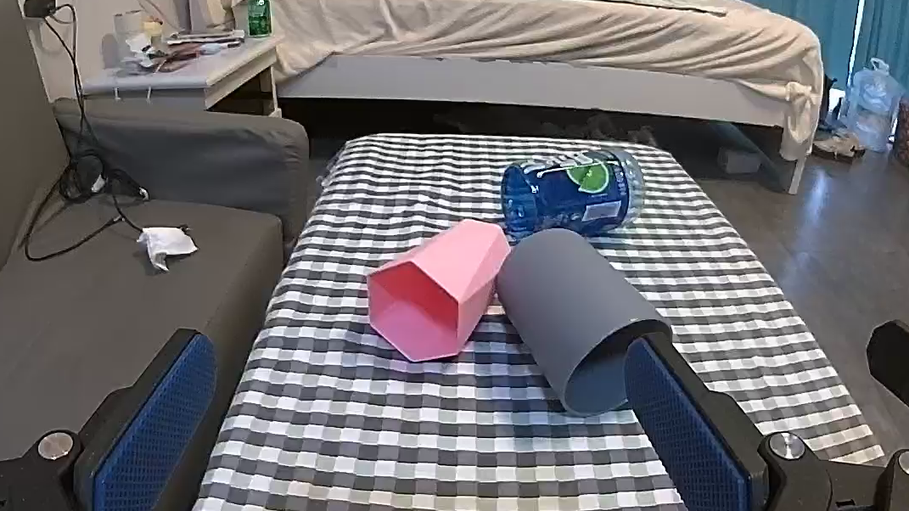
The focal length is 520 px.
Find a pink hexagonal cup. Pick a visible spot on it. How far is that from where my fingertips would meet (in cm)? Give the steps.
Where the fingertips would meet: at (417, 325), depth ~ 13.1 cm
Pink hexagonal cup: at (426, 300), depth ~ 29.1 cm
Ahead = object depth - fingertip depth = 29.1 - 13.1 = 16.0 cm
Right of the fingertips ~ 0.5 cm
Down from the fingertips ~ 2.8 cm
Straight-line distance = sqrt(ahead**2 + right**2 + down**2) = sqrt(16.0**2 + 0.5**2 + 2.8**2) = 16.3 cm
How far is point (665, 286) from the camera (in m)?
0.365
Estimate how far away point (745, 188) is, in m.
1.595
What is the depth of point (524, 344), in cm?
31.8
